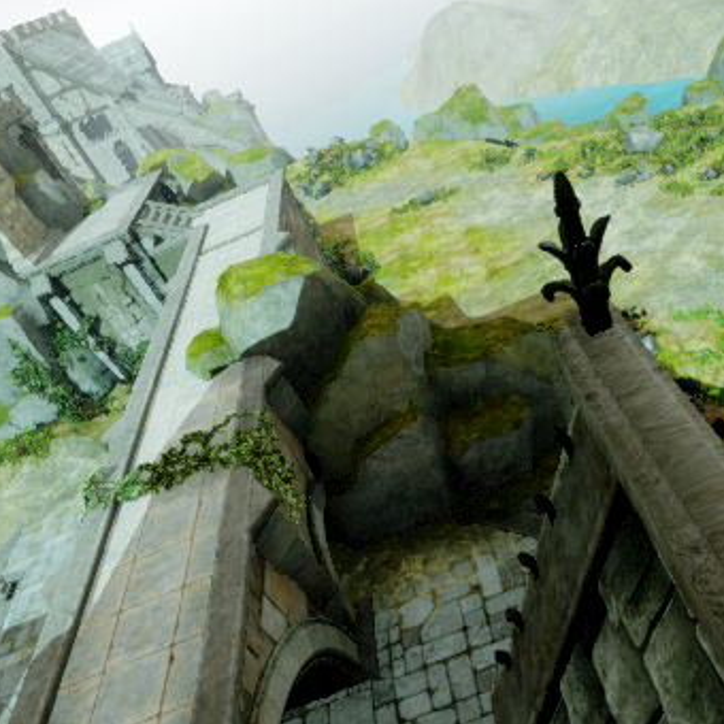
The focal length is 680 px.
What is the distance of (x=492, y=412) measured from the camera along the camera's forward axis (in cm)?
1736

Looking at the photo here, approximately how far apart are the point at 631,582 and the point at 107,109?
75.9 meters

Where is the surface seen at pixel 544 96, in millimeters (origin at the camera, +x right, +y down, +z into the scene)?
(18457, -25943, 69806)

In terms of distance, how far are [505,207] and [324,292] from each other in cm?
1675

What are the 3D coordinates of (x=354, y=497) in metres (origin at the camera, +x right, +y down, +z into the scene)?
(-0.14, 3.59, 17.78)

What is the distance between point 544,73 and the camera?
7039cm

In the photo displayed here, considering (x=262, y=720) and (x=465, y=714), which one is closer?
(x=262, y=720)

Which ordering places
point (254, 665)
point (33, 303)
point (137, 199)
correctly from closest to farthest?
point (254, 665), point (33, 303), point (137, 199)

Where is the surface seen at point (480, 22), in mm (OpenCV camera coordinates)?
(12966, -35033, 75817)

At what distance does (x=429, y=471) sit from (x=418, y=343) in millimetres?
3322

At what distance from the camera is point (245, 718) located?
394 inches

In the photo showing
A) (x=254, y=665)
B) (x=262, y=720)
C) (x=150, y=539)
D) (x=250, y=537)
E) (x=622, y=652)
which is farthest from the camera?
(x=150, y=539)

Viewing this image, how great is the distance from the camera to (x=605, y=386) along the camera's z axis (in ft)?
11.3

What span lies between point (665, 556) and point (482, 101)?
43880 mm

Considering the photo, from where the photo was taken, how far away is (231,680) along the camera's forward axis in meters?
9.99

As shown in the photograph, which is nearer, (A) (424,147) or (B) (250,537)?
(B) (250,537)

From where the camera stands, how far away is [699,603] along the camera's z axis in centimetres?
241

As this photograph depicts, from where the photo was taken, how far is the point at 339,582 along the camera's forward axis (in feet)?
52.8

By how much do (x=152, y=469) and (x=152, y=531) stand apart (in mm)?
2042

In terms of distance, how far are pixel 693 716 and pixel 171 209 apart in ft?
110

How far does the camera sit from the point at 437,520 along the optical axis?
58.8ft

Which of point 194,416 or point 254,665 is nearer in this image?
point 254,665

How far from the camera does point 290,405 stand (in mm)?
18121
